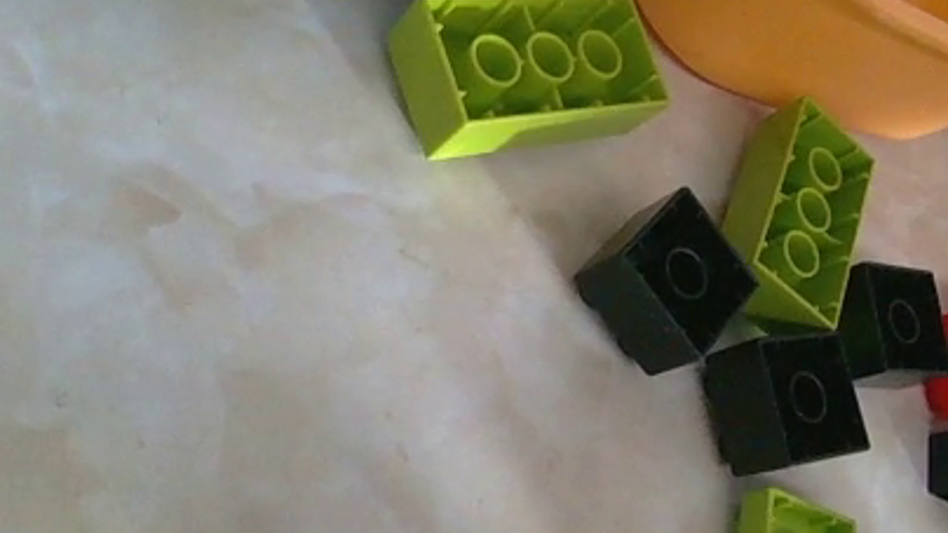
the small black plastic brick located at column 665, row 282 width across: 3.6 cm.
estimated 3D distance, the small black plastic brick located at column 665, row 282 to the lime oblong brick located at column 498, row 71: 6.3 cm.
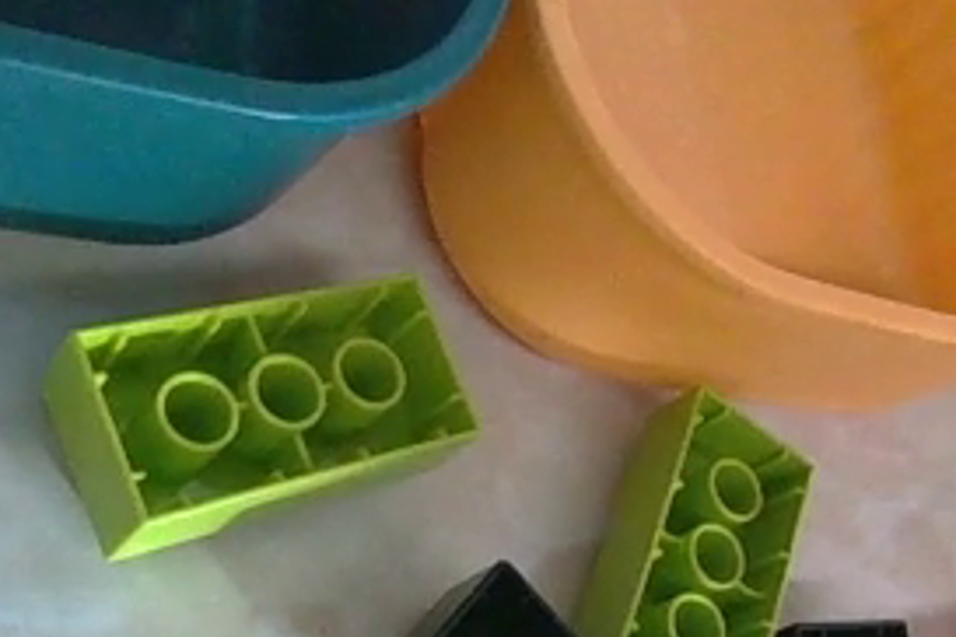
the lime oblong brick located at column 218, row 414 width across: 3.4 cm.
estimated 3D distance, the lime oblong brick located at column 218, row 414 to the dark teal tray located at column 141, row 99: 5.6 cm.
